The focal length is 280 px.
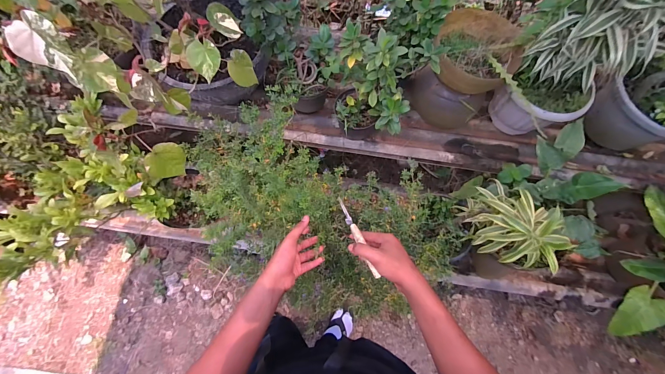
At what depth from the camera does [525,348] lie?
1.40 meters

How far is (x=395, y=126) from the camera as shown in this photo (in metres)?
0.77

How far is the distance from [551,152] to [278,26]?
2.603ft

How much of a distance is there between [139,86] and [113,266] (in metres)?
1.49

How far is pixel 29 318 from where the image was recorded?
150.3 cm

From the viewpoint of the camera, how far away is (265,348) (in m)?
0.64

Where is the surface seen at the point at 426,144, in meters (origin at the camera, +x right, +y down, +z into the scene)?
(0.330, -0.151, 0.991)

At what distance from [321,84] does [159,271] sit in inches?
53.26

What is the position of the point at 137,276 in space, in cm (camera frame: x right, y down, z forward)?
(-105.8, 48.6, 153.2)

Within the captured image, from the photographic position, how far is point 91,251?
158.5cm

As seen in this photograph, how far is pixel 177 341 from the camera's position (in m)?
1.44

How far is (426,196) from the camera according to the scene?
40.54 inches

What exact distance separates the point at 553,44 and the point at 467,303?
4.073 feet

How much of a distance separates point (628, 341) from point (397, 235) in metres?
1.63

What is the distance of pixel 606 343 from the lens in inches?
55.76

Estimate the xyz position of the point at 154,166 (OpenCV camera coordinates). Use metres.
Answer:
(-0.349, -0.040, 0.555)

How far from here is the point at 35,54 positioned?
1.386 feet

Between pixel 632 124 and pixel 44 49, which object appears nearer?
pixel 44 49

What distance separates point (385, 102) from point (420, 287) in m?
0.48

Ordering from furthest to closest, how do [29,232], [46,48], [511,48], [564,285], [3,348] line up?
[3,348]
[564,285]
[511,48]
[29,232]
[46,48]

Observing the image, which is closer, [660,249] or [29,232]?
[29,232]

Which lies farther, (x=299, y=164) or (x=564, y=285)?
(x=564, y=285)

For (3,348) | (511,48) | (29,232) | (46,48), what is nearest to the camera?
(46,48)
